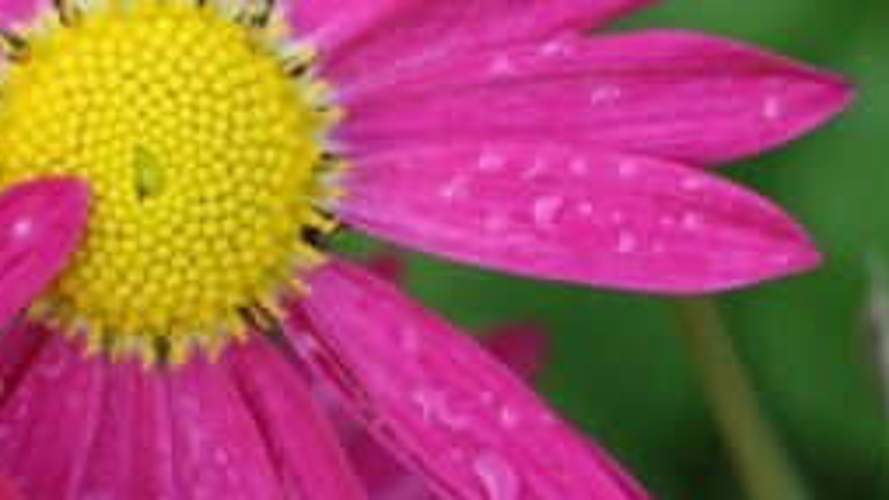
Estimate the camera's range to point column 176, row 442. No need to be exact.
The depth is 19 cm.
please estimate depth for the yellow disc floret @ column 166, row 159
No need to be exact.
It's about 19 cm away.
How far does the narrow pink petal @ column 603, row 99 lie from the point of view of this shot? No need to be exact.
It's 19 cm away.
Guess how far point column 274, row 239 is from the lens. No need to be exact.
Maybe 19 cm.
Point column 299, row 270 is how far from the camera? No need to be exact.
I'd say 19 cm.
What is the direct line distance between the narrow pink petal @ column 603, row 99 and the yellow disc floret @ column 166, row 159? No need to be exact.
About 2 cm, straight-line.
How much distance lies between point column 176, row 442 and point column 274, row 239, point to point? No need to be exact.
The distance is about 1 cm.
